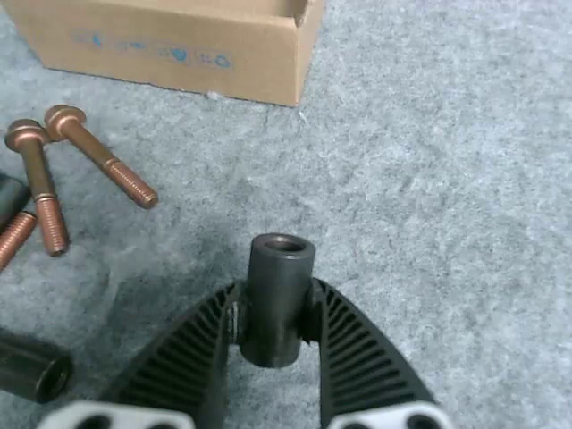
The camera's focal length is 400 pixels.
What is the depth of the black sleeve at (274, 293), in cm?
11.8
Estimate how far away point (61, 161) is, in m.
0.20
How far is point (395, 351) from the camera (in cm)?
9.4
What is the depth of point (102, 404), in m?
0.07
